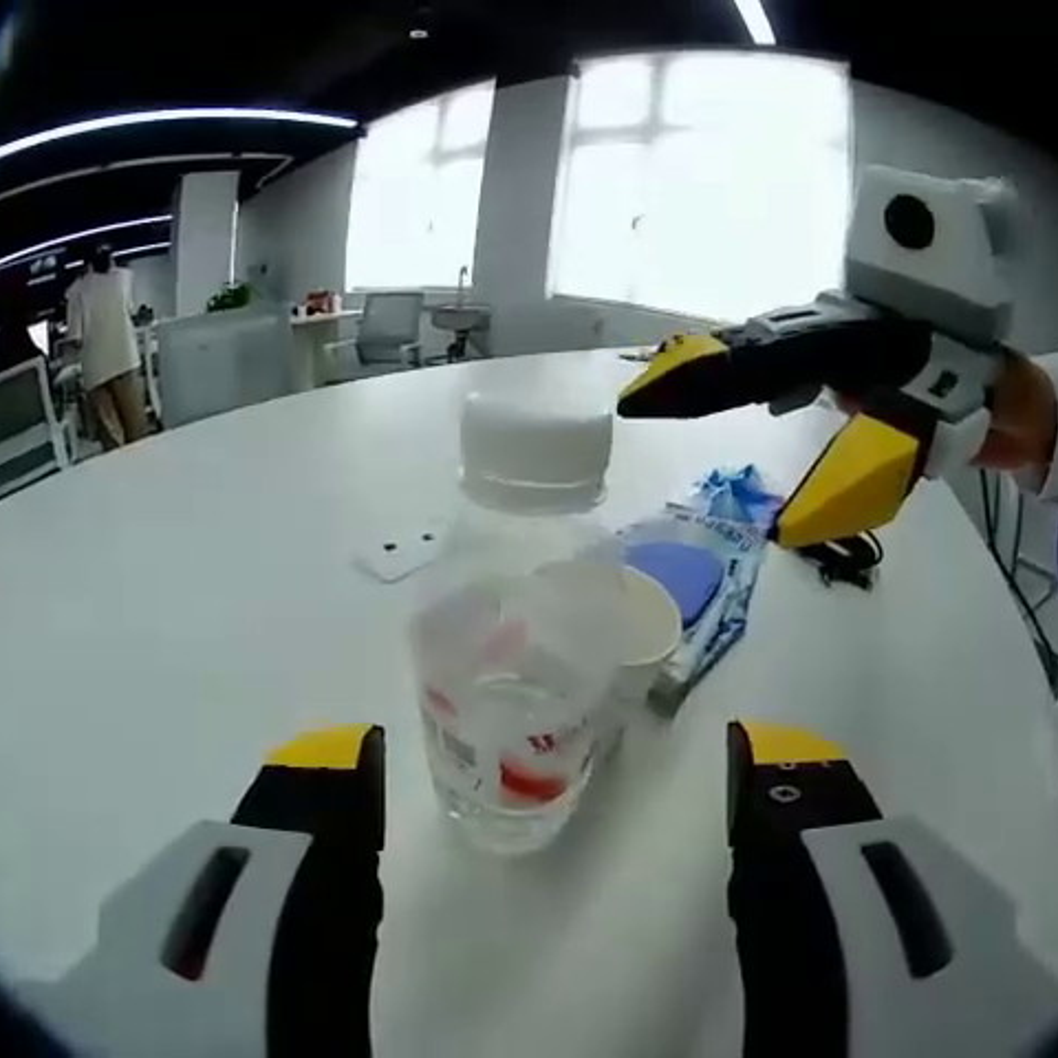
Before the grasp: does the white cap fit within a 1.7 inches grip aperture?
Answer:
yes
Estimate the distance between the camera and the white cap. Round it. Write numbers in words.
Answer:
three inches
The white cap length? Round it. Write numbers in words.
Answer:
one inch
